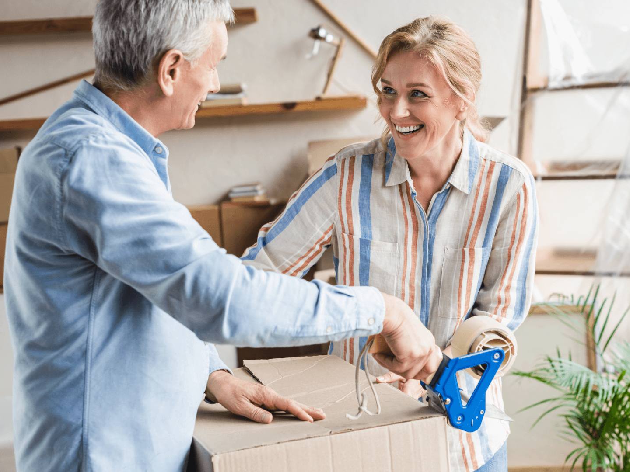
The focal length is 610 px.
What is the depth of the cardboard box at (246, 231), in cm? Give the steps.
Edges: (220, 205), (285, 204)
True size ≈ 33.1 cm
Apparent size = √((285 - 220)² + (205 - 204)²) = 65 px
Distance from the camera = focal length · true size / apparent size = 610 · 33.1 / 65 = 310.6 cm
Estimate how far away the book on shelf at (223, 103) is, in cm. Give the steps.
Edges: (200, 104), (247, 101)
True size ≈ 22.9 cm
Apparent size = √((247 - 200)² + (104 - 101)²) = 47 px
Distance from the camera = focal length · true size / apparent size = 610 · 22.9 / 47 = 297.2 cm
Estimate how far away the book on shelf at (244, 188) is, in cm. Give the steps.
Edges: (230, 188), (263, 188)
True size ≈ 16.9 cm
Apparent size = 263 - 230 = 33 px
Distance from the camera = focal length · true size / apparent size = 610 · 16.9 / 33 = 312.4 cm
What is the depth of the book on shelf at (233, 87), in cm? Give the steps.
Edges: (219, 89), (246, 87)
True size ≈ 13.5 cm
Apparent size = √((246 - 219)² + (89 - 87)²) = 27 px
Distance from the camera = focal length · true size / apparent size = 610 · 13.5 / 27 = 305.0 cm
